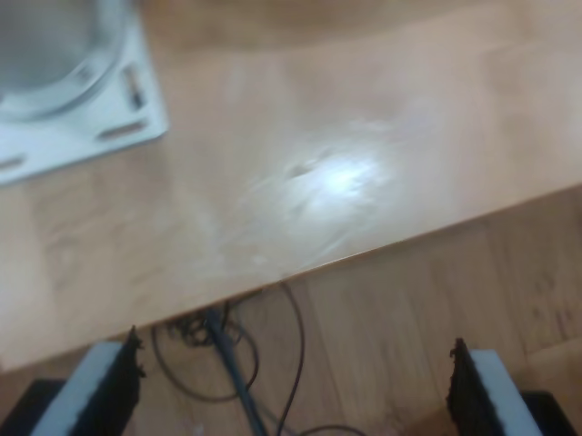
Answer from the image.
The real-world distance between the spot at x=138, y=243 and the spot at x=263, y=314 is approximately 804 millimetres.
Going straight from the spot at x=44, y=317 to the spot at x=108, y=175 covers 97 millimetres.
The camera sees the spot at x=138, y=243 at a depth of 356 millimetres.
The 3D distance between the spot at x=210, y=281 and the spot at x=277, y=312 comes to 798 millimetres.
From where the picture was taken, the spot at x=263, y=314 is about 1138 millimetres away.
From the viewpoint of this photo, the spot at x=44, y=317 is 347 millimetres away.
